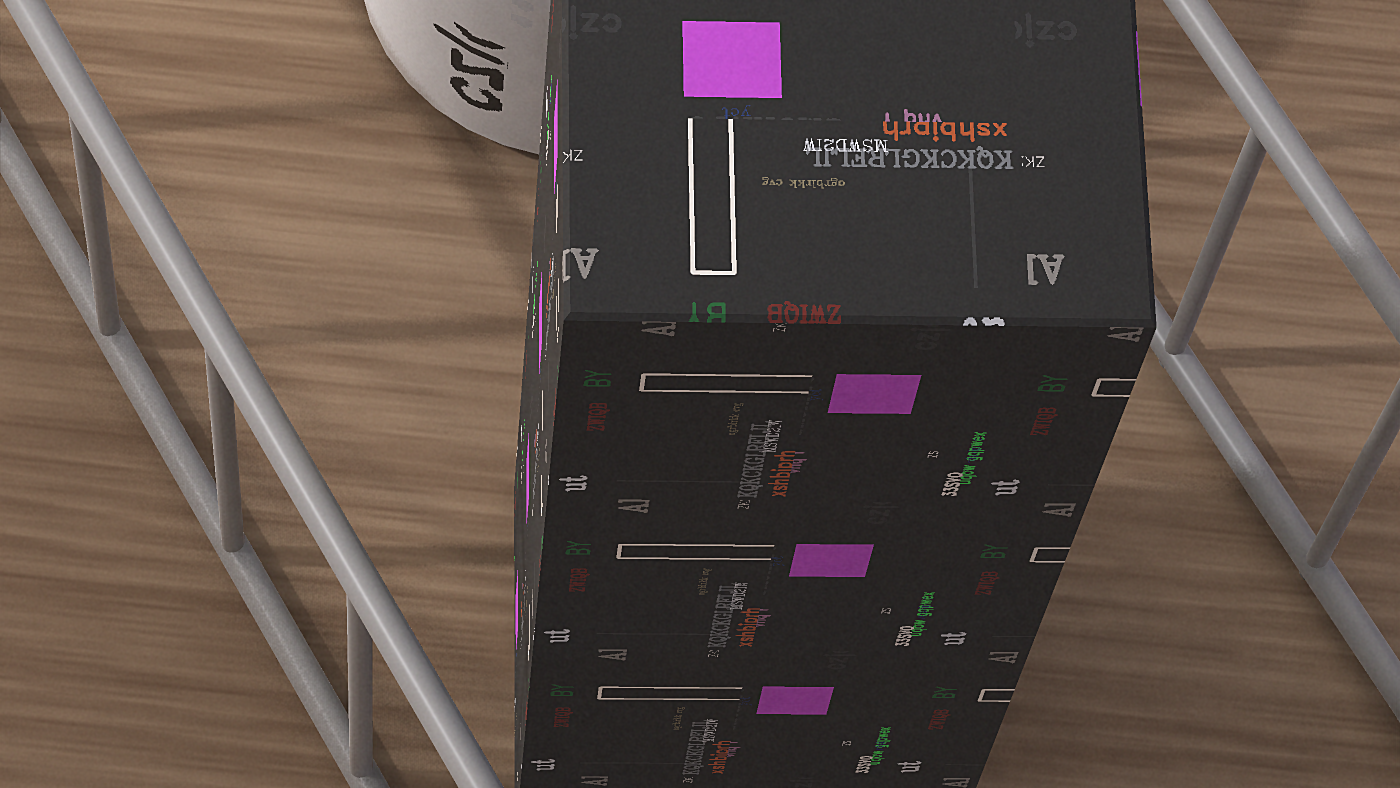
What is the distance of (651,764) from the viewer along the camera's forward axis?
69.4 cm

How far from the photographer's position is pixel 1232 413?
0.767m

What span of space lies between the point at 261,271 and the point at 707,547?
186 millimetres

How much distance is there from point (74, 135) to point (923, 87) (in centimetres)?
18.5

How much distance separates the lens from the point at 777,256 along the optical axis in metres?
0.543

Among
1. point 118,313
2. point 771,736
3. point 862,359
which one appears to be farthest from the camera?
point 118,313

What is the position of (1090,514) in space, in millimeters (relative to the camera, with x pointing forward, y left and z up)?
(763, -68, -21)

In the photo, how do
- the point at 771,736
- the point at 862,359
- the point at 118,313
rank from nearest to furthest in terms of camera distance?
the point at 862,359 < the point at 771,736 < the point at 118,313

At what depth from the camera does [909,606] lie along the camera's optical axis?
631 mm

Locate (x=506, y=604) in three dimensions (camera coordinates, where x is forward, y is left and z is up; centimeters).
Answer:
(74.9, 3.3, -3.6)

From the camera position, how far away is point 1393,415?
2.280 feet

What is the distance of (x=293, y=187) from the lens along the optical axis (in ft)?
2.554

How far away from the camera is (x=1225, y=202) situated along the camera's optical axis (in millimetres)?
716

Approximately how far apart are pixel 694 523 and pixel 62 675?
6.98 inches

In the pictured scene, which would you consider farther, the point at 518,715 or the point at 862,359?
the point at 518,715

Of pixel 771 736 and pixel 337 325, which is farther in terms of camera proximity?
pixel 337 325

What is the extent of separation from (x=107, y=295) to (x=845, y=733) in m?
0.154

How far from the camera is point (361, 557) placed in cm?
64.8

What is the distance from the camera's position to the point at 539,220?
0.636 metres

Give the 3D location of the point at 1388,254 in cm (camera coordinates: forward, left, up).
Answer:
(78.8, -12.4, 2.5)

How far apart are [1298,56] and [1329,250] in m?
0.040

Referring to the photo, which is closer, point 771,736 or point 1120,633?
point 771,736

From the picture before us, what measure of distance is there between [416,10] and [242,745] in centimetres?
13.0
